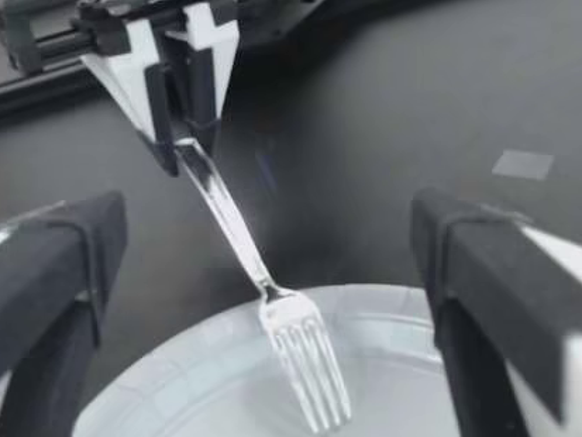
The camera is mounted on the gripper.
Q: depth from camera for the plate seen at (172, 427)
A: About 39.7 centimeters
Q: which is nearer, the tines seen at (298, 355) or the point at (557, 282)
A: The point at (557, 282)
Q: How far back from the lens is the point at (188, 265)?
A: About 48.8 centimeters
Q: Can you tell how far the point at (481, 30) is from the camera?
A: About 58.8 centimeters
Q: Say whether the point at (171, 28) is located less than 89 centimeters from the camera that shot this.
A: Yes
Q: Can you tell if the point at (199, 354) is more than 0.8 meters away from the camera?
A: No
